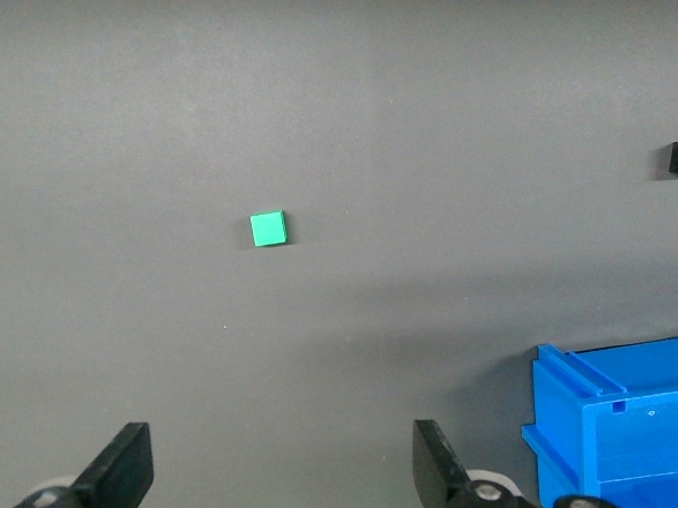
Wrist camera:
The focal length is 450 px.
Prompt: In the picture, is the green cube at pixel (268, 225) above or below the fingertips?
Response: Above

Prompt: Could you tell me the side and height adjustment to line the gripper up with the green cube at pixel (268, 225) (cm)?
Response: Left 4.0 centimeters, up 9.6 centimeters

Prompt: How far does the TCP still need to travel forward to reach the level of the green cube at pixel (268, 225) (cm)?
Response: 35.9 centimeters

